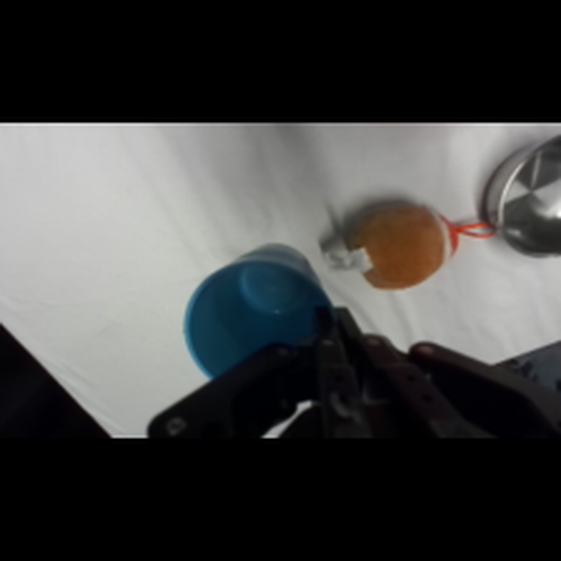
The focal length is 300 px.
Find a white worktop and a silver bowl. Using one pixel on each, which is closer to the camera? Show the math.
White worktop: pixel (113, 214), depth ~ 39.2 cm
Silver bowl: pixel (532, 199), depth ~ 34.6 cm
Compare the depths: 34.6 < 39.2
Answer: silver bowl
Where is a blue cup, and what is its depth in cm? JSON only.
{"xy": [254, 314], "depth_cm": 21.0}
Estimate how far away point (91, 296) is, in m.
0.442
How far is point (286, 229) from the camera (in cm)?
39.5
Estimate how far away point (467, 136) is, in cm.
34.6
